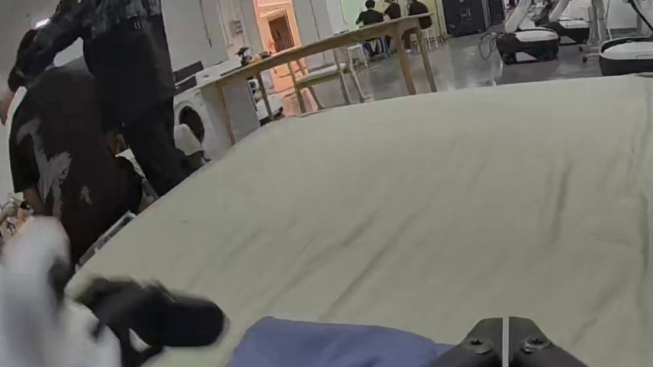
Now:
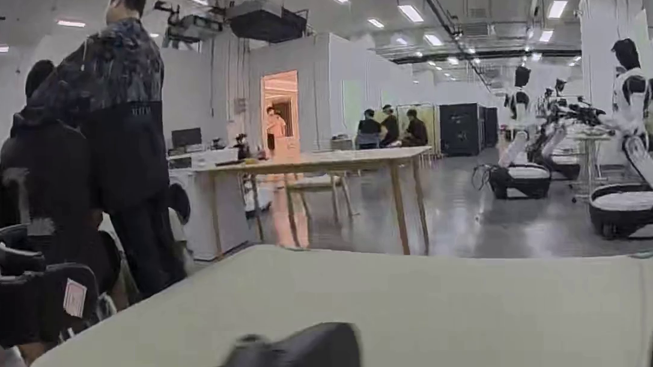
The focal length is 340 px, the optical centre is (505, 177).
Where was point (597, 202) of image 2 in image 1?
[606, 52]
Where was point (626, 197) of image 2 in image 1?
[635, 46]
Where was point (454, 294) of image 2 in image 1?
[460, 111]
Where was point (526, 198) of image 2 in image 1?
[536, 61]
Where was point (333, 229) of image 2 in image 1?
hidden
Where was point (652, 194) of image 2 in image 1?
out of view
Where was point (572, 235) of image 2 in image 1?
hidden
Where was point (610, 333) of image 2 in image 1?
[616, 123]
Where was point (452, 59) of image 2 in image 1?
out of view
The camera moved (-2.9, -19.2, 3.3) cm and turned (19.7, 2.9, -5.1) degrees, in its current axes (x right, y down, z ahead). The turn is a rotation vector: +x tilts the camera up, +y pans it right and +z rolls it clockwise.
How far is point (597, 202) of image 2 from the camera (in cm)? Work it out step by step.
Match in image 1: (606, 52)
Lens distortion: too large to triangulate
Depth by eye ≈ 257.2 cm
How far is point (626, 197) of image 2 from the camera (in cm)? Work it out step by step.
Match in image 1: (635, 46)
Lens distortion: too large to triangulate
Depth by eye ≈ 246.7 cm
